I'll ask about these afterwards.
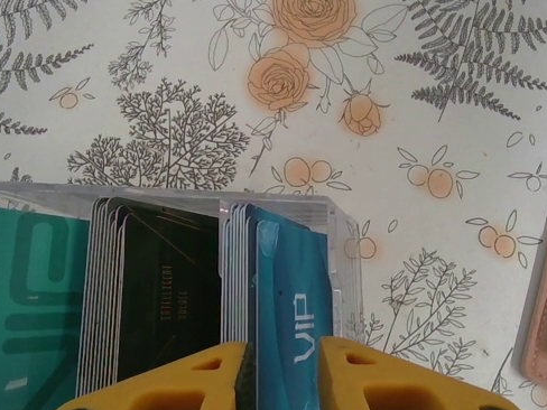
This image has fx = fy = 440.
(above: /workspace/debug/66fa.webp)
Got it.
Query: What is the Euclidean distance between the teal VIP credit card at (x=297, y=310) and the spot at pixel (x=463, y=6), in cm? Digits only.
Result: 16.7
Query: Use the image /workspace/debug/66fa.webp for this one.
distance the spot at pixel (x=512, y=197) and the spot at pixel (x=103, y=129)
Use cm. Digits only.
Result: 17.7
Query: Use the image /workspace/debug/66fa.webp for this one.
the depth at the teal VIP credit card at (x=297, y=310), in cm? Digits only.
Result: 13.8
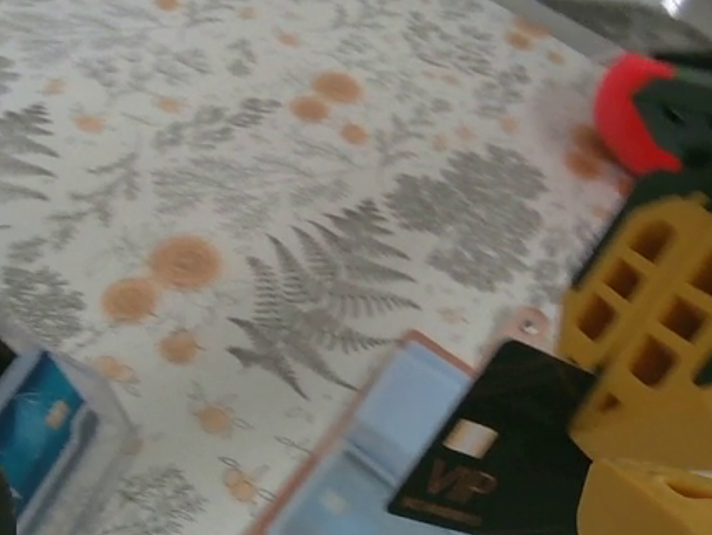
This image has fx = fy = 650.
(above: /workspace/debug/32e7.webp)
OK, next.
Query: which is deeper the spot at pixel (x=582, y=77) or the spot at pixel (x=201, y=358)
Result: spot at pixel (x=582, y=77)
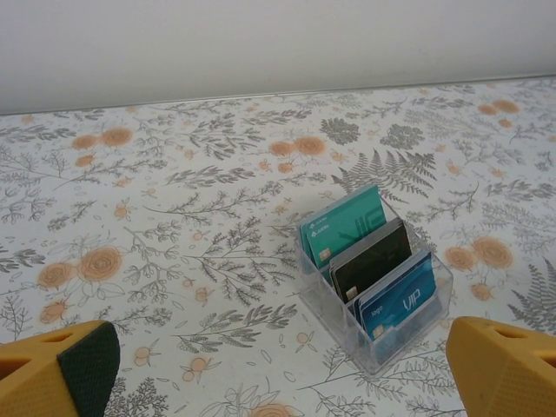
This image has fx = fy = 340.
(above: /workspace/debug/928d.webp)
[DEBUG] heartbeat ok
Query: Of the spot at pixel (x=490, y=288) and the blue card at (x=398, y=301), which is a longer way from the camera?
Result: spot at pixel (x=490, y=288)
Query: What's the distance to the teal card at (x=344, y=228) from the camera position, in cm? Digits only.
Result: 29.9
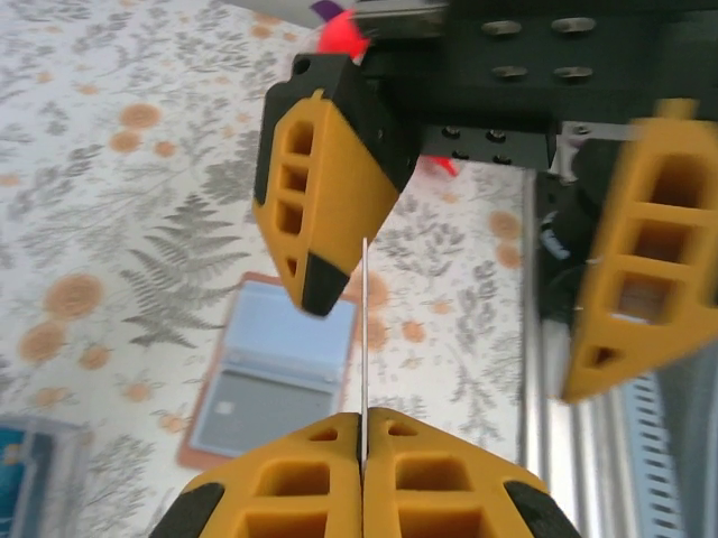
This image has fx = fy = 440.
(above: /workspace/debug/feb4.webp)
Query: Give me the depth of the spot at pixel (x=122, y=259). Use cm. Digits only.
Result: 37.0
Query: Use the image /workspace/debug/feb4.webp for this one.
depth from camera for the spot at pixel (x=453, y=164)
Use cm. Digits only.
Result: 51.4
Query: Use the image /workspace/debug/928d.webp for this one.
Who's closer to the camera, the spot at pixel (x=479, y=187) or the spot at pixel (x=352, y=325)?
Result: spot at pixel (x=352, y=325)
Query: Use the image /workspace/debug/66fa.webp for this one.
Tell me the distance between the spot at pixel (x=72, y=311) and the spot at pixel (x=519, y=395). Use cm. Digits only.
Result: 16.5
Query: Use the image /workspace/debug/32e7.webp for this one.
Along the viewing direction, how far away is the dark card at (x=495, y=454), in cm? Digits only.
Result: 16.5
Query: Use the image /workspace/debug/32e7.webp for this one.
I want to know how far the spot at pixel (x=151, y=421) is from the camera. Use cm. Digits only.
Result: 30.6
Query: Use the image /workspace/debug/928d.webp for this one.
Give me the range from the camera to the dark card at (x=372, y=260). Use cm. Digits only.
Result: 28.9
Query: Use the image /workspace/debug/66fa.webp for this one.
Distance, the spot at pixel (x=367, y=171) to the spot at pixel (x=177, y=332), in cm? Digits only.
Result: 10.5
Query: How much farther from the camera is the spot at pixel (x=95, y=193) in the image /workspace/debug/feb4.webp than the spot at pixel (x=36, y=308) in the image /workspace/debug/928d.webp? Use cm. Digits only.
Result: 9.8
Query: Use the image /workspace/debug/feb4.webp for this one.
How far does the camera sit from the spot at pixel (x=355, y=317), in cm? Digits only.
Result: 37.6
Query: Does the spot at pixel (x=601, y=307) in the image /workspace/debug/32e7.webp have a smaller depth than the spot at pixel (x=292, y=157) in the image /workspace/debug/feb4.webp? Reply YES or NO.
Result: NO
